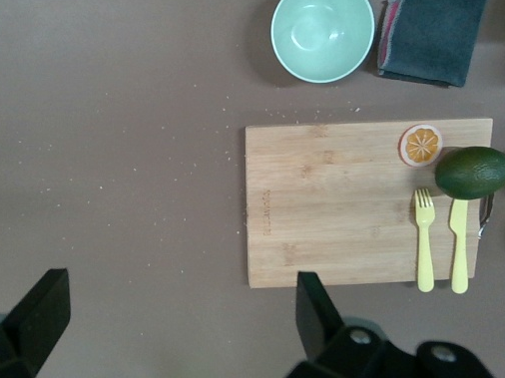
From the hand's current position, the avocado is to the right.
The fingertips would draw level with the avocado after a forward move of 29.4 cm.
